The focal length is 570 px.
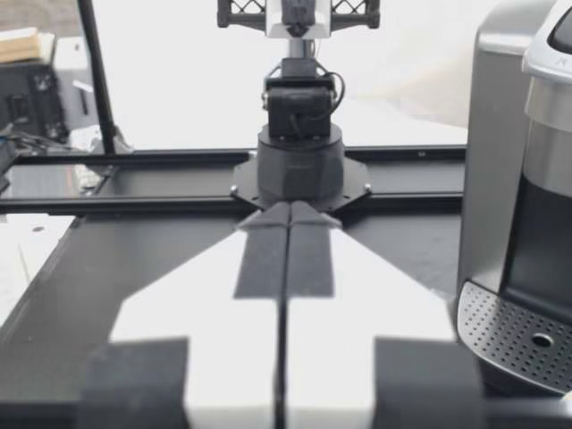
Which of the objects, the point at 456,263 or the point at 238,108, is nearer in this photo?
the point at 456,263

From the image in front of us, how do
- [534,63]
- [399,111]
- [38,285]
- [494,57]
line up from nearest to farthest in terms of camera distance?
[534,63]
[494,57]
[38,285]
[399,111]

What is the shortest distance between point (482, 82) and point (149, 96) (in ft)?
2.21

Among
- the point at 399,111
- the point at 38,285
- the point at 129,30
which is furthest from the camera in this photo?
the point at 399,111

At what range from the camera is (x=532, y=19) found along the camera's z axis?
18.09 inches

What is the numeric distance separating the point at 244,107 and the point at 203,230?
13.29 inches

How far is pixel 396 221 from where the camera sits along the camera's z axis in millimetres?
774

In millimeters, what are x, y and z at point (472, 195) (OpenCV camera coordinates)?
(181, -27, 545)

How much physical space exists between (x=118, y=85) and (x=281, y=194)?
42.2cm

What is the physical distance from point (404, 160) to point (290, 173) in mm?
259

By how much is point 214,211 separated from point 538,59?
1.720 ft

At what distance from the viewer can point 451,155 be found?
929mm

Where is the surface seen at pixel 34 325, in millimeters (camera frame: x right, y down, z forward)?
(-265, 109, 606)

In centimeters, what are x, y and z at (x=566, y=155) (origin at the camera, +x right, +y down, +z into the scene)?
(19.7, -4.7, 39.5)

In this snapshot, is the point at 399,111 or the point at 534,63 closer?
the point at 534,63

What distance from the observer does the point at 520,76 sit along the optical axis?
46.1cm

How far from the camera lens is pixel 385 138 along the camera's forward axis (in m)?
1.02

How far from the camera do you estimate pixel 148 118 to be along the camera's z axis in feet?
3.39

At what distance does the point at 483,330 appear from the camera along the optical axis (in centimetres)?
53.4

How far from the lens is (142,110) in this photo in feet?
3.36

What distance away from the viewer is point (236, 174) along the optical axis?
2.733ft

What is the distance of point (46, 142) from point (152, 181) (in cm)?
27.5

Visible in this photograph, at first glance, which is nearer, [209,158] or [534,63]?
[534,63]
